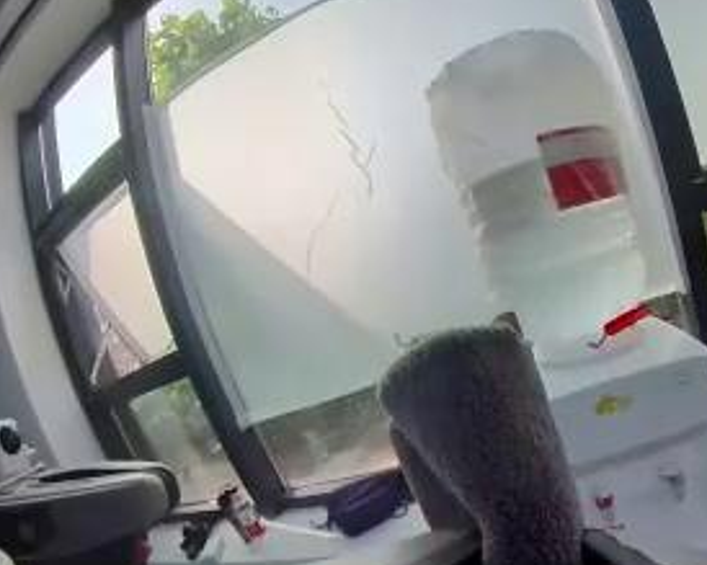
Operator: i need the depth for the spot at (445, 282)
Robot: 1176 millimetres.
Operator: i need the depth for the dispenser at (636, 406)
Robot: 385 millimetres.
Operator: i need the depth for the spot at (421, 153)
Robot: 1169 millimetres.
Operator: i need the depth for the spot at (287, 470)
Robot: 1597 millimetres.
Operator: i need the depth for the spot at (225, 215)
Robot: 1522 millimetres.
